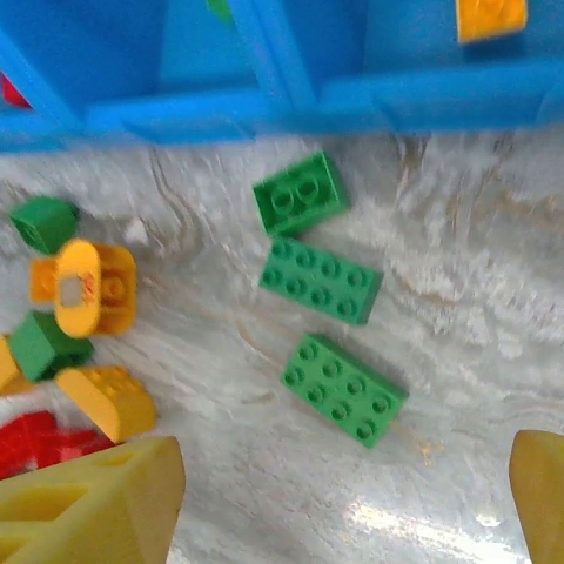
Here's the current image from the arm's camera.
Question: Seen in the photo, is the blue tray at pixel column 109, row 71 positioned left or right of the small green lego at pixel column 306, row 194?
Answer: Left

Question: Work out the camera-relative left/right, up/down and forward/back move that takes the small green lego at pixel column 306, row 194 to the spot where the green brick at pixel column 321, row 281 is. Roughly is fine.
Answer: 1 centimeter right; 5 centimeters down; 1 centimeter back

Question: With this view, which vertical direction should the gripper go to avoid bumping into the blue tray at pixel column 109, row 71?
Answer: Down

